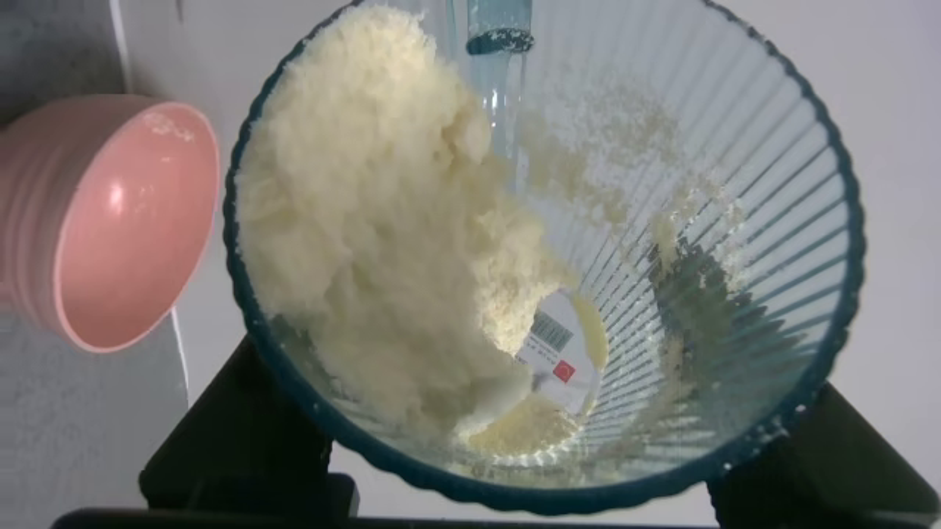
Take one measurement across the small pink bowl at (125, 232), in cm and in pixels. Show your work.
Physical size: about 13.9 cm
Opposite edges: (109, 96), (109, 351)
Apparent size = 351 - 96 = 255 px
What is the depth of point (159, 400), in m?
0.530
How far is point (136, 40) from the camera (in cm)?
29.9
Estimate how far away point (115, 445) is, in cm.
45.9
